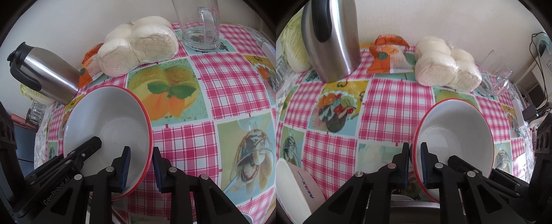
Q: distance between the spot at pixel (177, 75) and the spot at pixel (192, 140)? Give it in centimeters. Answer: 10 cm
Guess how far the spot at pixel (208, 148) is from the lens. Give it in centimeters. Answer: 10 cm
Distance from camera to the spot at pixel (177, 75) minus distance to the spot at pixel (200, 170): what is it? Give it in centimeters. Answer: 4 cm
Which is further into the scene, the spot at pixel (192, 140) or the spot at pixel (176, 74)? Answer: The spot at pixel (176, 74)
Distance of the spot at pixel (96, 113) from the lens? Give it in centimeters. Answer: 14 cm
For this image, determine the depth of the spot at pixel (145, 208). Give it in centimeters. Answer: 11 cm
